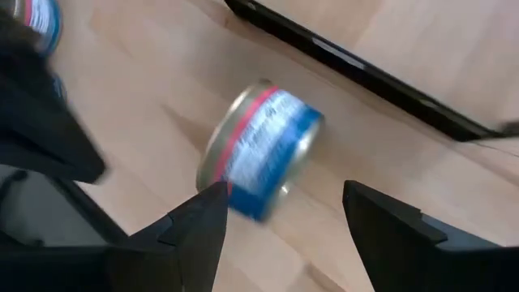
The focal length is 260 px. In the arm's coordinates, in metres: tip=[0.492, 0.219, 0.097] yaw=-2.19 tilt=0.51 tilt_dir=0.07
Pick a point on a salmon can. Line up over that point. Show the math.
Salmon can: at (259, 150)
Where the gripper would land: (320, 175)
Gap right in the picture ≈ -0.019 m
Gap up in the picture ≈ 0.017 m
Picture right, in the arm's axes = (cos(yaw), sin(yaw)) = (cos(-2.19), sin(-2.19)) = (-0.580, -0.814)
Picture up, in the arm's axes = (-sin(yaw), cos(yaw)) = (0.814, -0.580)
Move = gap right × picture right + gap up × picture up = -0.019 × (-0.580, -0.814) + 0.017 × (0.814, -0.580) = (0.025, 0.006) m
Target = tip + move = (0.492, 0.219) + (0.025, 0.006) = (0.517, 0.225) m
Length of the move = √(0.025² + 0.006²) = 0.026 m
Lined up to begin with (within 0.02 m)? 0.026 ≥ 0.02, so no
